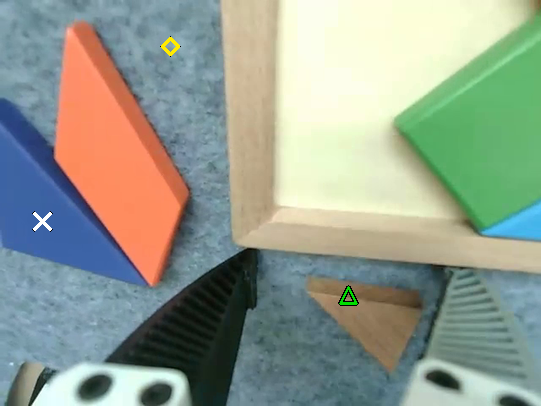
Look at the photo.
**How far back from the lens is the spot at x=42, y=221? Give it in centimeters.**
10.8 centimetres.

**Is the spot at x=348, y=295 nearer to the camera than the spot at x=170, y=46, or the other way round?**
The spot at x=170, y=46.

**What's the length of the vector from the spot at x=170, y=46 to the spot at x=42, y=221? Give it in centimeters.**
6.2 centimetres.

